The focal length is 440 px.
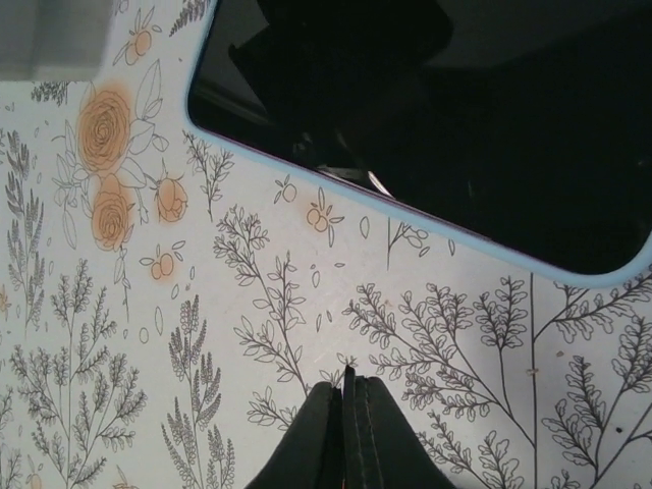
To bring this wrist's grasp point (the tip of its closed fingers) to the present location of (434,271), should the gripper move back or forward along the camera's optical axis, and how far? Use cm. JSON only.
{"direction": "forward", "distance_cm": 2.8}

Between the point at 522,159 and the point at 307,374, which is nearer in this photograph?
the point at 522,159

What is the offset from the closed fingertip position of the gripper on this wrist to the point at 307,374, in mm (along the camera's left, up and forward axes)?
(12, -8, 48)

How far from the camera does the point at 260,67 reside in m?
0.14

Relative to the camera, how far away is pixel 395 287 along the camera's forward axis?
0.422 ft

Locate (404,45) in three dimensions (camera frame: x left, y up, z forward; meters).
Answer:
(-0.022, 0.054, 0.118)

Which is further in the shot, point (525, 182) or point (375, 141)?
point (375, 141)

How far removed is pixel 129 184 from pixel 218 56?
0.07 meters

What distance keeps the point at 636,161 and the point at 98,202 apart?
204 mm

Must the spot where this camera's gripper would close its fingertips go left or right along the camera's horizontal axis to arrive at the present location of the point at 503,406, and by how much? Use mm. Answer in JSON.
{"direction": "right", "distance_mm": 41}

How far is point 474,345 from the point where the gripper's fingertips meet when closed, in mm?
41

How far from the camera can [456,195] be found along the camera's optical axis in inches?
4.34

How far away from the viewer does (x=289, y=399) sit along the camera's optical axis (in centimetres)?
14.6

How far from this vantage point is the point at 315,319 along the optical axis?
142 millimetres

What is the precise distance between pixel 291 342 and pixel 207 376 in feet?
0.14

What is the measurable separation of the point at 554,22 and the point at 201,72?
112 mm

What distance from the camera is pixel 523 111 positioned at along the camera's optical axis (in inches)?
4.04

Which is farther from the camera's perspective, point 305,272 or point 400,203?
point 305,272

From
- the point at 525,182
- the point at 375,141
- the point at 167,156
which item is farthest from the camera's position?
the point at 167,156

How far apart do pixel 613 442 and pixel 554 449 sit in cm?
1.3

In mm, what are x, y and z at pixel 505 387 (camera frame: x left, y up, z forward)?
(-47, -37, 112)

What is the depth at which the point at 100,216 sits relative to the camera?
202 millimetres

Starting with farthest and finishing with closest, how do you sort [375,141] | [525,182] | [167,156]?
[167,156], [375,141], [525,182]

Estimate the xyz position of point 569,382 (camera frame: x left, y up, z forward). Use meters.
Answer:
(-0.060, -0.034, 0.104)

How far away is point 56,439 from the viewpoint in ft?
0.70

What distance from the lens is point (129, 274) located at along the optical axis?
19.0cm

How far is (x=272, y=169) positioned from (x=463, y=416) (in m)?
0.10
